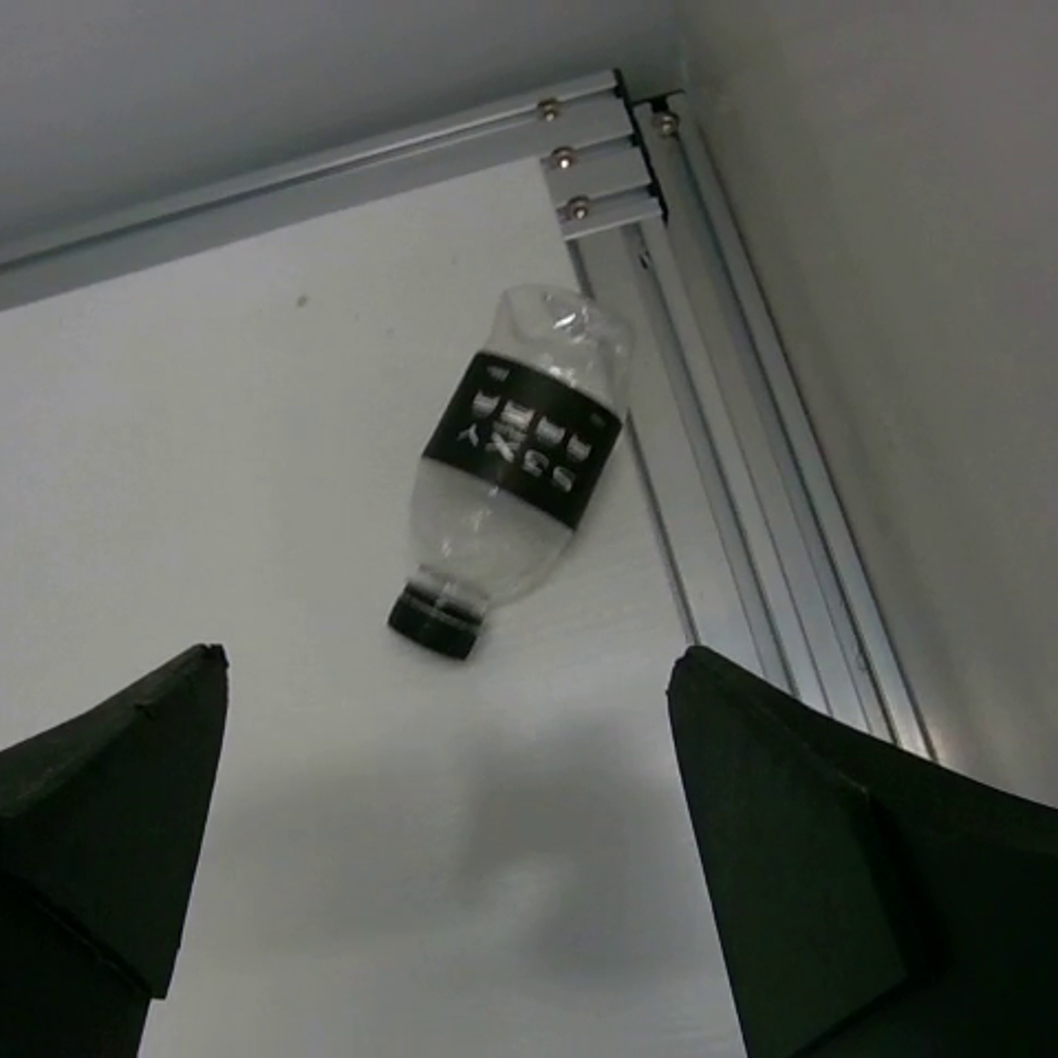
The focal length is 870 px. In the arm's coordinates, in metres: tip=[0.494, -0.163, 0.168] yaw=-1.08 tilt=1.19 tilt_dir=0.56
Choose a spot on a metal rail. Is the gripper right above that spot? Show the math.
Metal rail: pixel (746, 508)
Going straight down, the gripper lands at: (533, 754)
Error right in the picture ~ 0.086 m
Error up in the picture ~ 0.093 m
Picture right, in the arm's axes = (cos(yaw), sin(yaw)) = (cos(-1.08), sin(-1.08)) = (0.471, -0.882)
Picture up, in the arm's axes = (-sin(yaw), cos(yaw)) = (0.882, 0.471)
Move = error right * picture right + error up * picture up = 0.086 * (0.471, -0.882) + 0.093 * (0.882, 0.471) = (0.123, -0.032) m
Goal = tip + move = (0.494, -0.163) + (0.123, -0.032) = (0.617, -0.195) m
Length of the move = sqrt(0.123**2 + (-0.032)**2) = 0.127 m
Lined up (within 0.02 m)? 0.127 >= 0.02, so no
